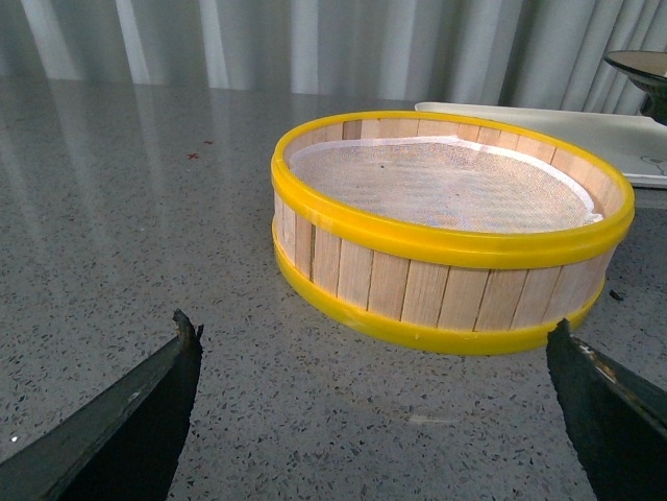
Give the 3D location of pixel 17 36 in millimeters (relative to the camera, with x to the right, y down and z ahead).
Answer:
(-540, -376, 705)

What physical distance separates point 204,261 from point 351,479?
0.550 feet

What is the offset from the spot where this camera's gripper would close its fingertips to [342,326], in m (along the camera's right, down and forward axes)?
(-0.004, 0.016, 0.122)

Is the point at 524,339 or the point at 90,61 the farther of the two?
the point at 90,61

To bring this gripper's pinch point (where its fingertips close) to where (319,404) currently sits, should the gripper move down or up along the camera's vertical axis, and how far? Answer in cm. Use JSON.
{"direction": "down", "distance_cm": 4.3}

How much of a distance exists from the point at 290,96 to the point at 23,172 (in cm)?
43.2

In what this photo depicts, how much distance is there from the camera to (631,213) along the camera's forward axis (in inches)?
8.29

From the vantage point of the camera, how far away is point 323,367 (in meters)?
0.199

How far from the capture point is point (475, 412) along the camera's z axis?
18.1 centimetres

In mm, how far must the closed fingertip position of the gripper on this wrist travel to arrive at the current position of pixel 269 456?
87

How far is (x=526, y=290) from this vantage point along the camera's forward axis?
19.2 cm

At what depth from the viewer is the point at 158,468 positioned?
0.264ft

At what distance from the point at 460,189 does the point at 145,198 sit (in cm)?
25.4

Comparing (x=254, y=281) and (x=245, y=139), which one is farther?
(x=245, y=139)

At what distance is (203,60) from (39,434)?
2.255 ft

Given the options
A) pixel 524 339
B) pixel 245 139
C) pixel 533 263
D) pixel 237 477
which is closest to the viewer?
pixel 237 477

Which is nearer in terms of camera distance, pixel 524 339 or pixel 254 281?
pixel 524 339

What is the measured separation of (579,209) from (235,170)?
293mm

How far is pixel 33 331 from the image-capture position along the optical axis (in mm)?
210

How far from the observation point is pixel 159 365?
82mm

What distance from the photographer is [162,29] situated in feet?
2.240

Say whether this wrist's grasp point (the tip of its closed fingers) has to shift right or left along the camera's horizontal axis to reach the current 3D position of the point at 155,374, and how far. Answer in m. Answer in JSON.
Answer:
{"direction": "left", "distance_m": 0.043}

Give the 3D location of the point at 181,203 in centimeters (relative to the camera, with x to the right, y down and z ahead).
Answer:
(-12.4, -4.4, 33.9)

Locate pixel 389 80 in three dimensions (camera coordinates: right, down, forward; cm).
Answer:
(9.5, -29.9, 70.7)

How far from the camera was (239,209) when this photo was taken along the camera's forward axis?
33.5cm

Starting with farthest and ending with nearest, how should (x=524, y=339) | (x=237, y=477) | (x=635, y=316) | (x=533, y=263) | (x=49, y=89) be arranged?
(x=49, y=89)
(x=635, y=316)
(x=524, y=339)
(x=533, y=263)
(x=237, y=477)

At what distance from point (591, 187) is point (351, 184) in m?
0.164
